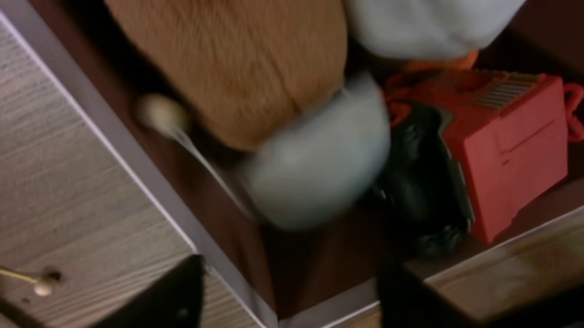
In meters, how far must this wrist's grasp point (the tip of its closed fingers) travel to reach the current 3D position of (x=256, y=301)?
0.04

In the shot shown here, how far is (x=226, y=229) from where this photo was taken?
0.12 m

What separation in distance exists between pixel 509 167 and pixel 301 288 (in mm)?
95

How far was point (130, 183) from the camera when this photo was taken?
0.594 feet

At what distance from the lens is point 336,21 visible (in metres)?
0.09

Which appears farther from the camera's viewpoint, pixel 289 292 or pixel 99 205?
pixel 99 205

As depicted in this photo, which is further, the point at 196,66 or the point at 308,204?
the point at 308,204

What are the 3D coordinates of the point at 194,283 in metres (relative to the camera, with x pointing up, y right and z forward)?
(-0.035, -0.028, 0.085)

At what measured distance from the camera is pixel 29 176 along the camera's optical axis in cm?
16.9

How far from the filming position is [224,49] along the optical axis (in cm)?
7.9

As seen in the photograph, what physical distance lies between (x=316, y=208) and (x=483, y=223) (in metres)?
0.06

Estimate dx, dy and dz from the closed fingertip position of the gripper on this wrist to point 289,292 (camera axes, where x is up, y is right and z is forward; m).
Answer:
(-0.024, 0.000, 0.038)

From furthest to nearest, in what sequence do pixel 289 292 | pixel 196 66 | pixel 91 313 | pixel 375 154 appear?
pixel 91 313 → pixel 289 292 → pixel 375 154 → pixel 196 66

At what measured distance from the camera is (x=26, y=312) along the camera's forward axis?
0.679 feet

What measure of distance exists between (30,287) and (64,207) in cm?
7.2

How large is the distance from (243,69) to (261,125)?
0.02 meters

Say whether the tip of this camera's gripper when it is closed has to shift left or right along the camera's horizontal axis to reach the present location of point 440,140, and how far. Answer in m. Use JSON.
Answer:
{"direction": "right", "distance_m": 0.052}

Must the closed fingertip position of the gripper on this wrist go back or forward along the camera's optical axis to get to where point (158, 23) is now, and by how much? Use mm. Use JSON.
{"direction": "back", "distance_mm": 20}

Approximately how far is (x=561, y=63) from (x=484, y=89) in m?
0.05

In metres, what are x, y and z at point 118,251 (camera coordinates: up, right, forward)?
(-0.059, -0.118, 0.199)

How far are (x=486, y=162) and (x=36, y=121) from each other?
8.38 inches

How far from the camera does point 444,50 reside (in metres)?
0.12

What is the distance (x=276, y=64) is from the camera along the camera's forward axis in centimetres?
8.3

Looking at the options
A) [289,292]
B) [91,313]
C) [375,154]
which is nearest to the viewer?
[375,154]

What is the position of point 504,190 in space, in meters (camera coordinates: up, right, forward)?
(-0.009, 0.076, 0.105)

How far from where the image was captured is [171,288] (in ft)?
0.23

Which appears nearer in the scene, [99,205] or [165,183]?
[165,183]
